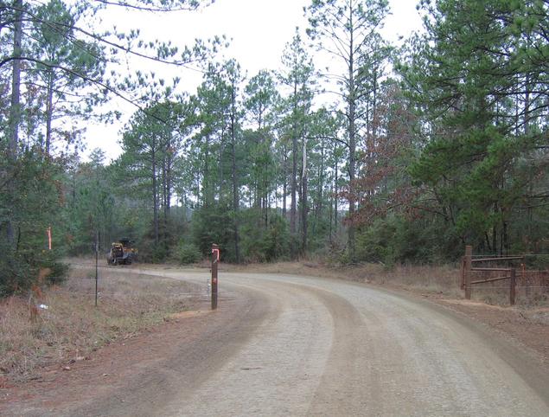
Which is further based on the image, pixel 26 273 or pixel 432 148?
pixel 432 148

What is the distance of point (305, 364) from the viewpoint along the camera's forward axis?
21.5 ft

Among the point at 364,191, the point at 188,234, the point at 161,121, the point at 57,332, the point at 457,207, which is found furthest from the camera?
the point at 188,234

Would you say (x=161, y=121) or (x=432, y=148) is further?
(x=432, y=148)

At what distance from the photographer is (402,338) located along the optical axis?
8.31 metres

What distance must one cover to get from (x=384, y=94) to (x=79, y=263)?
1018 inches

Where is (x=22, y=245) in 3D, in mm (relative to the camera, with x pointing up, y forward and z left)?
(-1088, 14289, 7451)

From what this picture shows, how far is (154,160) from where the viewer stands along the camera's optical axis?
45750 mm

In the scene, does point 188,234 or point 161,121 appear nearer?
point 161,121

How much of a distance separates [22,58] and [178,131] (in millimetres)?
3980

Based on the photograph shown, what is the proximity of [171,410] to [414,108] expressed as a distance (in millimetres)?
20555

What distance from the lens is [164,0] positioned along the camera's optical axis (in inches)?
367

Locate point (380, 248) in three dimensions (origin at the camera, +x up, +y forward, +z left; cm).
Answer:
(-229, 2748, -606)

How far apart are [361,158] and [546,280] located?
53.5 ft

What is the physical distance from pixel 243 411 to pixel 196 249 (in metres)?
35.2

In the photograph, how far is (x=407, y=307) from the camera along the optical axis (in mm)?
12352

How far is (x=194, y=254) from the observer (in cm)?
3894

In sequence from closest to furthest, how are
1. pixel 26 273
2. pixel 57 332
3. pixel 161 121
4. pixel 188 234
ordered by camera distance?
pixel 57 332, pixel 161 121, pixel 26 273, pixel 188 234

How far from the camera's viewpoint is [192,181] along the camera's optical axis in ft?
188

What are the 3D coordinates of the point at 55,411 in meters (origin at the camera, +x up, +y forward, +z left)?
(-2.04, 4.86, 2.20)

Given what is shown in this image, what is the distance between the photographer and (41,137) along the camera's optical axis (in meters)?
16.3

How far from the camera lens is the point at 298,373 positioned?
6.14m

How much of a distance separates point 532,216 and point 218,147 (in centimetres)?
3088
